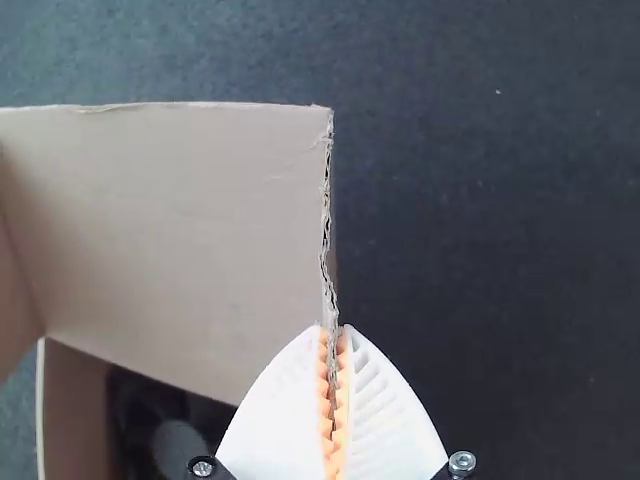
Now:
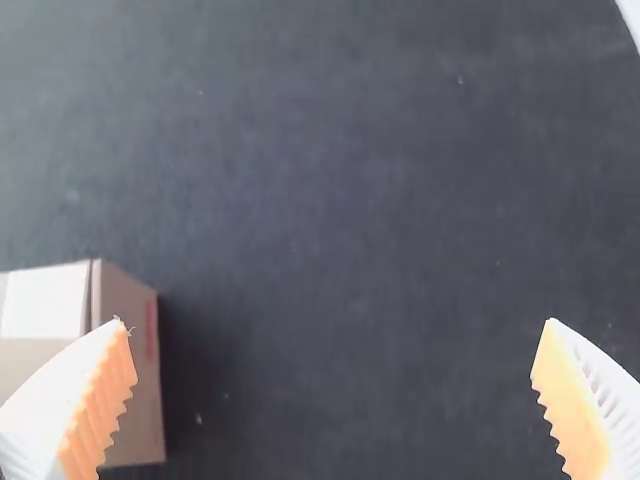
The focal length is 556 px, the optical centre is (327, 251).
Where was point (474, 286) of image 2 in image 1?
out of view
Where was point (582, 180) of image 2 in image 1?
out of view
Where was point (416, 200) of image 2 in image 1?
out of view
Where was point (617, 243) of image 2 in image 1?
out of view
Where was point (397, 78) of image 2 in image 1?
out of view
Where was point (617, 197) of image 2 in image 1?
out of view
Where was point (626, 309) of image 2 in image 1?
out of view
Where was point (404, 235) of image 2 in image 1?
out of view
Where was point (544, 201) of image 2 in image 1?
out of view
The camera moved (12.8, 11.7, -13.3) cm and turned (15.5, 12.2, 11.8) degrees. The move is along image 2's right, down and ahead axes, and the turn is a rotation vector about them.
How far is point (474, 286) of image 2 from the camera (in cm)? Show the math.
Match in image 1: out of view, so can't triangulate
Depth by eye ~ 36.4 cm
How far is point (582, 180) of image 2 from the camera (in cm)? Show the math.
Match in image 1: out of view, so can't triangulate
Depth by eye ~ 37.6 cm
